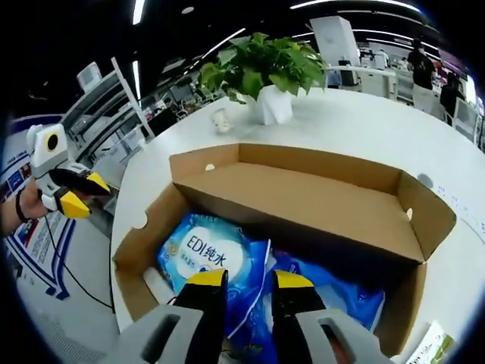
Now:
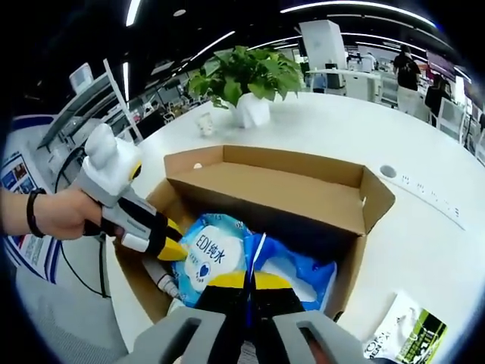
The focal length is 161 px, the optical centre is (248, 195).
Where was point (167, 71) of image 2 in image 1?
[178, 69]
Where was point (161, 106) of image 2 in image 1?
[173, 104]
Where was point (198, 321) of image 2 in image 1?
on the gripper
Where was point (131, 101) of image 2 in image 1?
[143, 100]
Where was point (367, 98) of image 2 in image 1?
[383, 96]
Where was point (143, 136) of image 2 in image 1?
[155, 134]
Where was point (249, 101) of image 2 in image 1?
[270, 94]
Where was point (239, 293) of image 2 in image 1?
on the gripper
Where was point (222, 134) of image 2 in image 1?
[239, 131]
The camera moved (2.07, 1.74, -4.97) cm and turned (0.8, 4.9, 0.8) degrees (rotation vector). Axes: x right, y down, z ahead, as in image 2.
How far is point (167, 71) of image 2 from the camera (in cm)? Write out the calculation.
Match in image 1: (178, 69)
Lens distortion: too large to triangulate
Estimated depth: about 407.4 cm
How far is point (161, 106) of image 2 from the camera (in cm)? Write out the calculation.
Match in image 1: (173, 104)
Lens distortion: too large to triangulate
Estimated depth: about 425.4 cm
